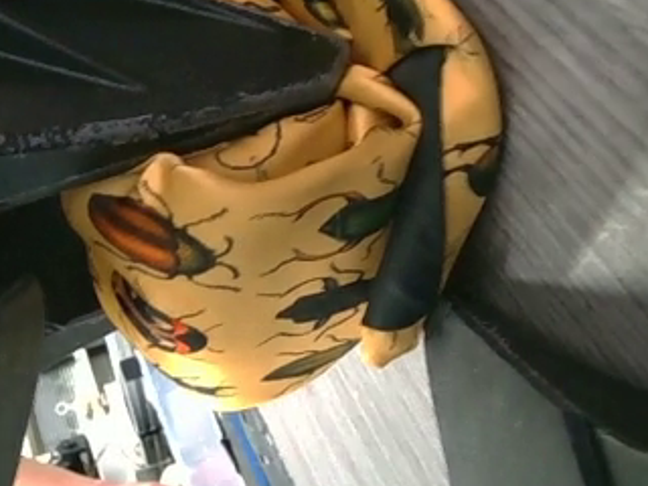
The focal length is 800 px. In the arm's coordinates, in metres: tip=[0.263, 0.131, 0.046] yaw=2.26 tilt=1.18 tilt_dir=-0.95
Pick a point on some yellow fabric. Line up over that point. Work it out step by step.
Yellow fabric: pixel (235, 252)
Where the gripper would land: (227, 307)
Error right in the picture ≈ 0.010 m
Error up in the picture ≈ 0.028 m
Picture right, in the arm's axes = (cos(yaw), sin(yaw)) = (cos(2.26), sin(2.26)) = (-0.636, 0.772)
Picture up, in the arm's axes = (-sin(yaw), cos(yaw)) = (-0.772, -0.636)
Move = error right * picture right + error up * picture up = 0.010 * (-0.636, 0.772) + 0.028 * (-0.772, -0.636) = (-0.028, -0.010) m
Target = tip + move = (0.263, 0.131) + (-0.028, -0.010) = (0.235, 0.121) m
Length of the move = sqrt((-0.028)^2 + (-0.010)^2) = 0.030 m
Already lined up (within 0.02 m)? 0.030 >= 0.02, so no
